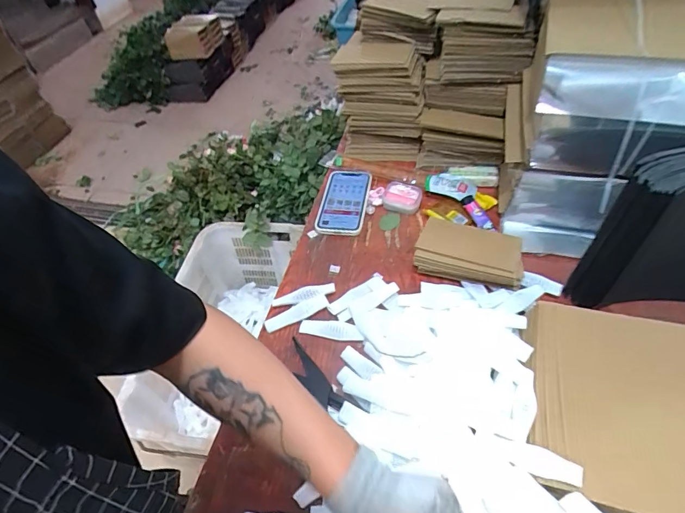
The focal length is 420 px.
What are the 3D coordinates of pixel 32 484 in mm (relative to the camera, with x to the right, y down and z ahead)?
(-142, 105, 192)

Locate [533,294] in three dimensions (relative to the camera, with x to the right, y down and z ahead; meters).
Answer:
(0.248, 0.050, 0.544)

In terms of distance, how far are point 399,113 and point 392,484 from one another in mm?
624

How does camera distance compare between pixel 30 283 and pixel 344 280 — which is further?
pixel 344 280

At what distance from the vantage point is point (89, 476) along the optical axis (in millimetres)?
217

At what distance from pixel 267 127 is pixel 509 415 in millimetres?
2363

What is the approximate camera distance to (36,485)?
0.19 m

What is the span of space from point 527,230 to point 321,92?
90.49 inches

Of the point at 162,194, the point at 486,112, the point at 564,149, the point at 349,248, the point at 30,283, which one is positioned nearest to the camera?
the point at 30,283

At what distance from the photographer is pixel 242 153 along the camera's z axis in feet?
7.05

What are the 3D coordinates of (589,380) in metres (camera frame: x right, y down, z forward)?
(0.263, 0.132, 0.446)

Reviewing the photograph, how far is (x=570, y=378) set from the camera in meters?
0.45

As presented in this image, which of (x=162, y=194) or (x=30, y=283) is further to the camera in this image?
(x=162, y=194)

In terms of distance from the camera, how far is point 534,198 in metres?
0.66

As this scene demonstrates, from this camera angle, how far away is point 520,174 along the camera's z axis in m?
0.61

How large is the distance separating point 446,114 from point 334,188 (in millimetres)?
248

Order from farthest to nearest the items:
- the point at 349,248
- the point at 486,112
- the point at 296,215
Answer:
the point at 296,215 > the point at 486,112 > the point at 349,248

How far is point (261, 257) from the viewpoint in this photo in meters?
1.48

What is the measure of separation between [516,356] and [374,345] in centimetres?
16.5

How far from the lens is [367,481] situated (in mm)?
331

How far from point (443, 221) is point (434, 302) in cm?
16.1

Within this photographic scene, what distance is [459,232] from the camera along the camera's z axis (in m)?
0.63

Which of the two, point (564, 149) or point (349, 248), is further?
point (349, 248)
